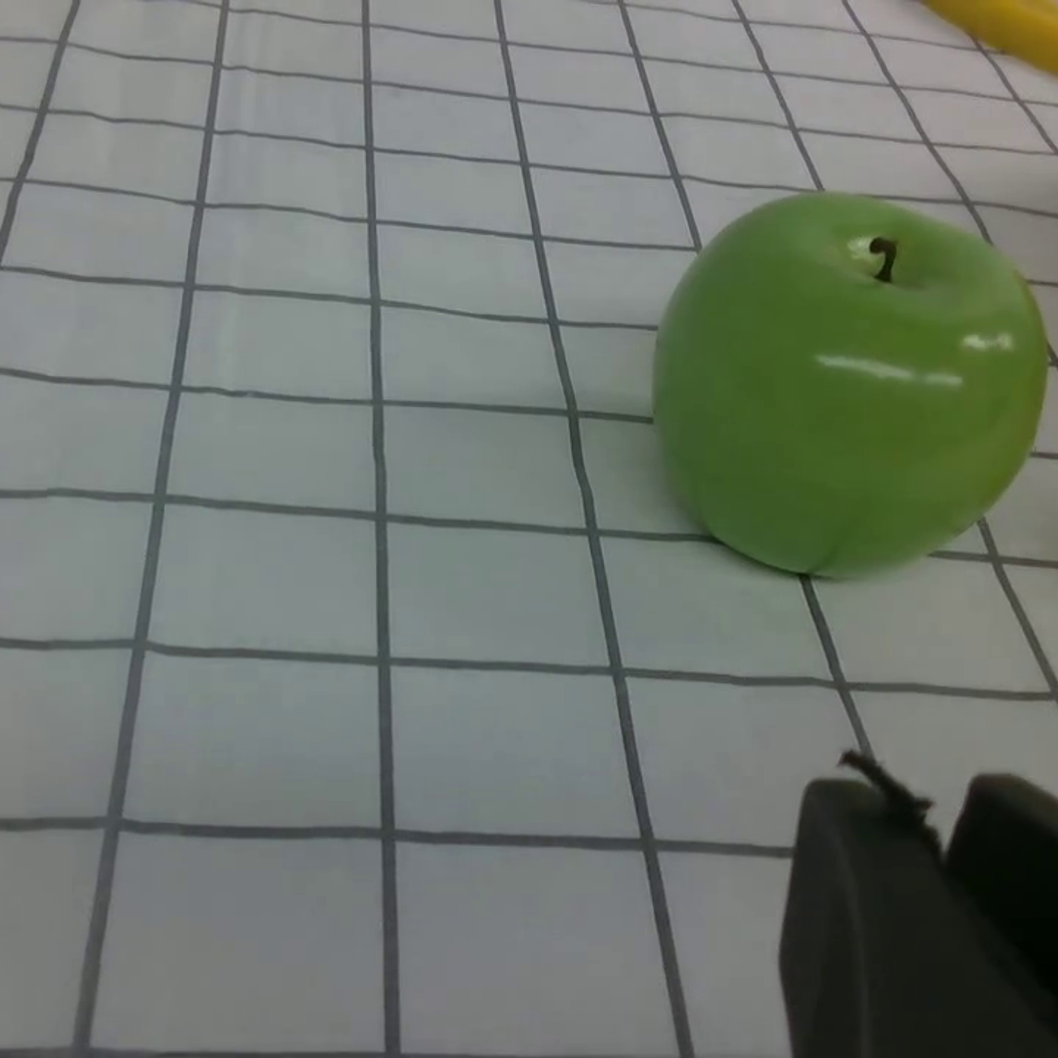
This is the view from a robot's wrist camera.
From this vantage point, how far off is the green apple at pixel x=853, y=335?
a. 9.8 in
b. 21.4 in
a
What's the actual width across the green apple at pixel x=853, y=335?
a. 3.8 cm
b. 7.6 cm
b
